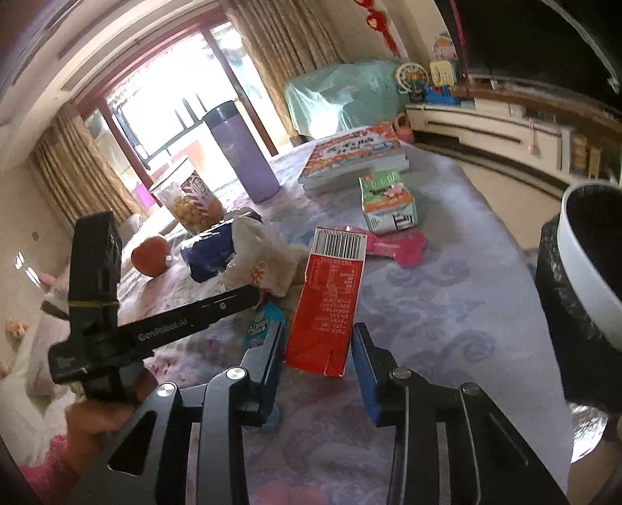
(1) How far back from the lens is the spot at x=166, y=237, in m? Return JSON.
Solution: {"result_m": 0.546}
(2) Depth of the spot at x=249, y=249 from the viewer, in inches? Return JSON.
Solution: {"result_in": 7.5}
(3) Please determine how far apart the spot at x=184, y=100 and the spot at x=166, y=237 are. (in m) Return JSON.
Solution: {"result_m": 2.862}
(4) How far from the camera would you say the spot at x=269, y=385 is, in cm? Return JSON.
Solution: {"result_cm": 8.1}
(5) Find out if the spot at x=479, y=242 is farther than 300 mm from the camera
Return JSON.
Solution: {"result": false}
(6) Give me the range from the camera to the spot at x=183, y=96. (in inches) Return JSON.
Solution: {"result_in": 82.4}
